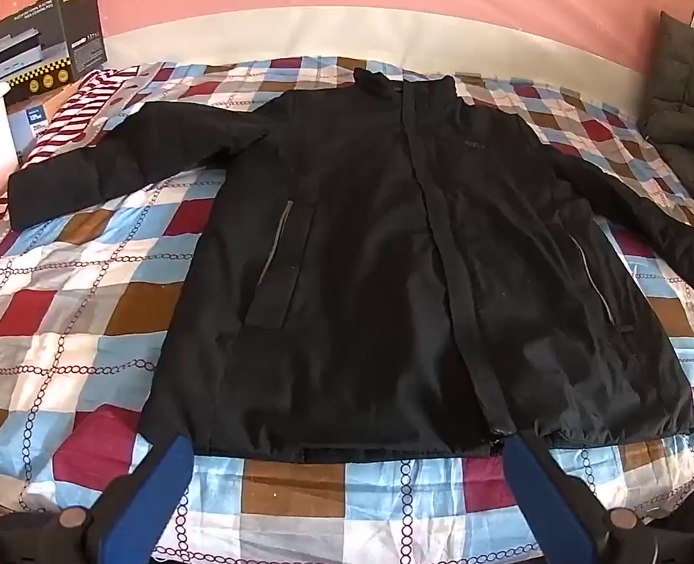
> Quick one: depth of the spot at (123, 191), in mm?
466 millimeters
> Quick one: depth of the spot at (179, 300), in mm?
318 millimeters
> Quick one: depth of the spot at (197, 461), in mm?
245 millimeters
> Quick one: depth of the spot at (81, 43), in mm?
681 millimeters
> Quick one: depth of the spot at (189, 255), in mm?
400 millimeters
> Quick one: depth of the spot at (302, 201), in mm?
438 millimeters
